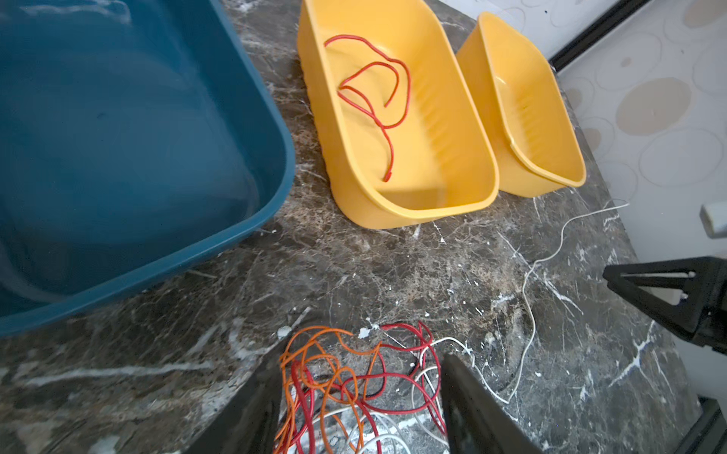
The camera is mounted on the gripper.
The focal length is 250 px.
Before approaching the blue tray at (147, 153), how far must I move horizontally and vertically to be lined up? Answer in centimetres. 14.3 to the left; 5.1 up
Under 30 cm from my fingertips to the yellow plastic tray at (445, 177)? Reply YES or NO. YES.
Ignoring left-right and up-down, how far ahead of the fingers along the gripper's axis is the blue tray at (147, 153)? Answer in centimetres. Just the number. 11.6
